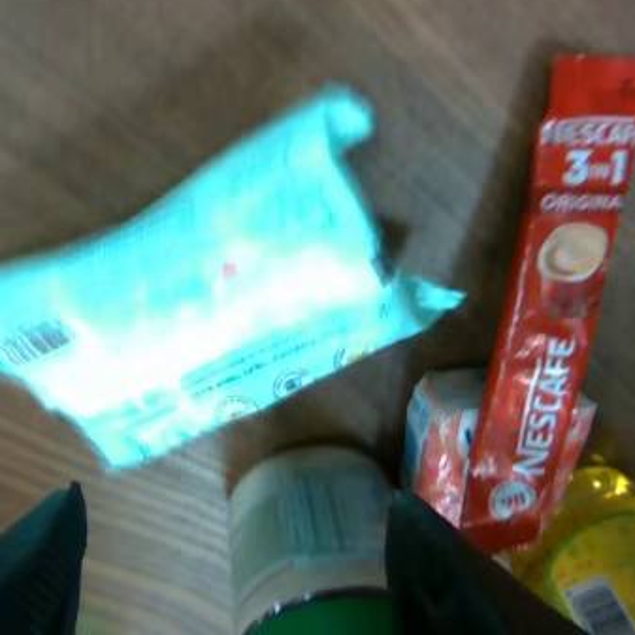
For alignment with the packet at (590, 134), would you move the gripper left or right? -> Right
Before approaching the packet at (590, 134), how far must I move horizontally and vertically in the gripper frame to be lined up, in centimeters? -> Right by 9.1 centimeters; up by 4.4 centimeters
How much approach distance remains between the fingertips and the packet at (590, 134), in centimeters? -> ~8.9 centimeters
